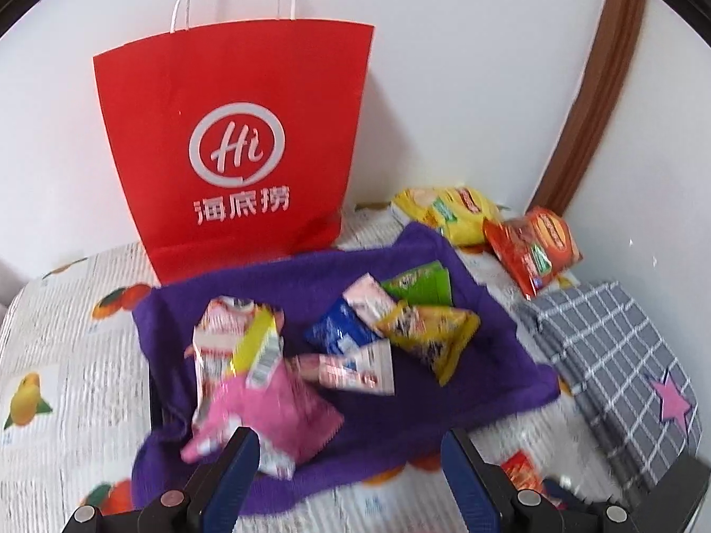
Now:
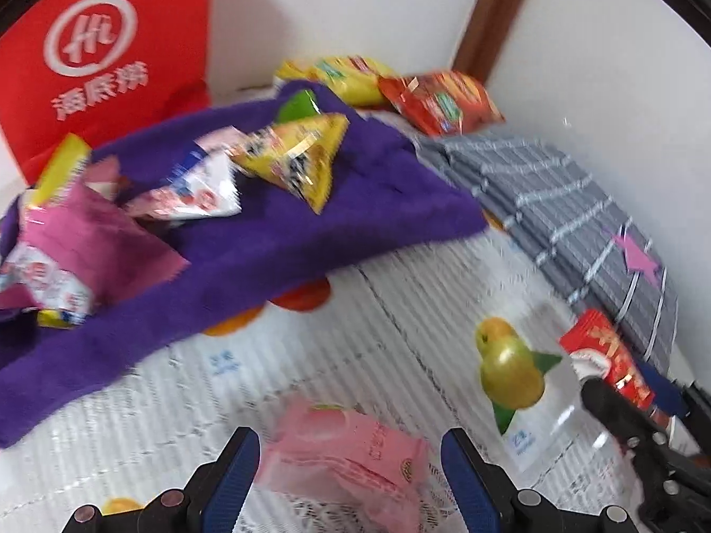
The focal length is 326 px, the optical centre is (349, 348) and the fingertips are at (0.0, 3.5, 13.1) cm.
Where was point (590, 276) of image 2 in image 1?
[628, 438]
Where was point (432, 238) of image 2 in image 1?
[519, 410]
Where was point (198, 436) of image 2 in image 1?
out of view
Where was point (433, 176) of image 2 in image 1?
[528, 358]
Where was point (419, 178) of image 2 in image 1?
[518, 359]
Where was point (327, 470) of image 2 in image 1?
out of view
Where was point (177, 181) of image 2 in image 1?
[342, 350]
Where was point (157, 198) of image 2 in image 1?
[325, 366]
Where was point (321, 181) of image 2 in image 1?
[449, 363]
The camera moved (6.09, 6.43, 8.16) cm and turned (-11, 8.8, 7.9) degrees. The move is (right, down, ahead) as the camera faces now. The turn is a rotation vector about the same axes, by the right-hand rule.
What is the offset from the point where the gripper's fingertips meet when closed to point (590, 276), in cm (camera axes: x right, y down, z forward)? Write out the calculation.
In image 1: (628, 438)
Lens distortion: too large to triangulate
Depth ≈ 20.6 cm
Right of the camera ≈ 19.6 cm
Down from the camera ≈ -5.9 cm
From the fingertips = (right, down, depth) - fingertips = (19.6, -5.9, 20.6) - (0.0, 3.5, 13.1) = (19.6, -9.4, 7.5) cm
Between the fingers? no
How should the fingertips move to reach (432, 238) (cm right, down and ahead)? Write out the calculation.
In image 1: (519, 410)
Lens distortion: too large to triangulate
Depth ≈ 22.2 cm
Right of the camera ≈ 6.1 cm
Down from the camera ≈ -8.0 cm
From the fingertips = (right, down, depth) - fingertips = (6.1, -8.0, 22.2) - (0.0, 3.5, 13.1) = (6.1, -11.5, 9.1) cm
Between the fingers? no
